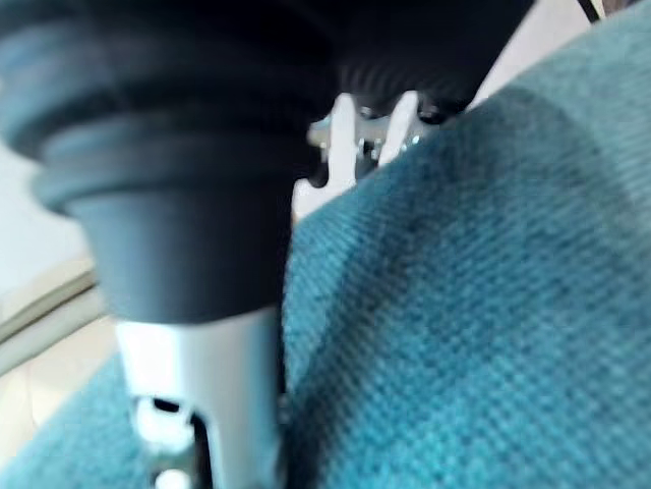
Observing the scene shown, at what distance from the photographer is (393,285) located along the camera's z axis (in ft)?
0.278

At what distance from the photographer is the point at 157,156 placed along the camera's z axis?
4.7 cm

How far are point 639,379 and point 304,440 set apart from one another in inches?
2.77

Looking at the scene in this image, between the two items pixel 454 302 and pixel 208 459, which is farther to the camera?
pixel 454 302

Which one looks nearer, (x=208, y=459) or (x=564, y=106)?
(x=208, y=459)

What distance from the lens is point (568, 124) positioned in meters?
0.084

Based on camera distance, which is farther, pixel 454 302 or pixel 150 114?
pixel 454 302

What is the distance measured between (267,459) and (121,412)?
1.56 inches

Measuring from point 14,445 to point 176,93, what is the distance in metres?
0.573

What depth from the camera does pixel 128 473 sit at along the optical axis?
0.069 metres

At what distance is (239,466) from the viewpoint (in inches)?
2.45

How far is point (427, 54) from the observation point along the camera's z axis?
72 mm

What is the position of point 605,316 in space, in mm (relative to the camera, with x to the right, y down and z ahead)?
(61, 13, 64)

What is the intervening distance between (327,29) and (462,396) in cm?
8.2

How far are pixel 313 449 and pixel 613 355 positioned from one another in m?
0.067

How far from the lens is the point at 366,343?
0.287ft

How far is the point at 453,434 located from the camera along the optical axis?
68mm

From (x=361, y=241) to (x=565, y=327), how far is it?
0.052m

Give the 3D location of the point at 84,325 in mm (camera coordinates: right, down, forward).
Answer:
(-352, 106, 461)

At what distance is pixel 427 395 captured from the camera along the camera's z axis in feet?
0.252

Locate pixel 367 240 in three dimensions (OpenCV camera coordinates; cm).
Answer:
(1.5, -0.4, 9.2)
